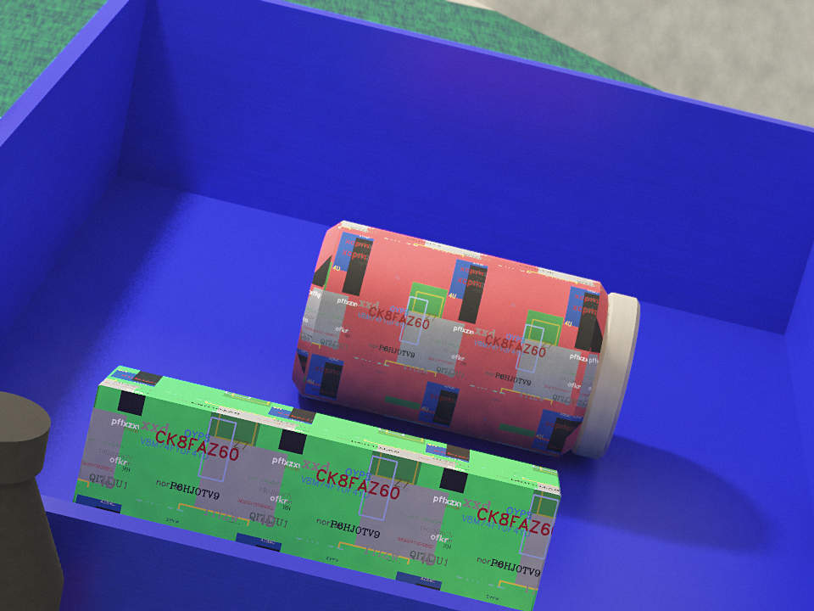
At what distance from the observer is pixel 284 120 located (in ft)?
4.01

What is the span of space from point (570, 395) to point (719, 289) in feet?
0.89

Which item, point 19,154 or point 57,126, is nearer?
point 19,154

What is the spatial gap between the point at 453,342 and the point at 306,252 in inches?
9.08

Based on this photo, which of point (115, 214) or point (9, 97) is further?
point (9, 97)

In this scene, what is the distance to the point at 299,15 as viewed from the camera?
119.9 centimetres

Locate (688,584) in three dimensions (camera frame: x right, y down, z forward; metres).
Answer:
(0.119, 0.118, 0.947)

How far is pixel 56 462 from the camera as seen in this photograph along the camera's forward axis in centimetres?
92.4

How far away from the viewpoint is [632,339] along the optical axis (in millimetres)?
993

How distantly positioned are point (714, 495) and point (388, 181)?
293mm

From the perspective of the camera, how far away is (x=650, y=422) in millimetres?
1092

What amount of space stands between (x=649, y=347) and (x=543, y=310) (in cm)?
20.2

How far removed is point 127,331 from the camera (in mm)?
1057

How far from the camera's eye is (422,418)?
1009mm

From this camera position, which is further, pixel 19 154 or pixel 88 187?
pixel 88 187

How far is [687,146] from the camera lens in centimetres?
120.5

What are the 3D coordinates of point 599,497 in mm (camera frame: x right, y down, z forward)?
(87, 86, 1004)
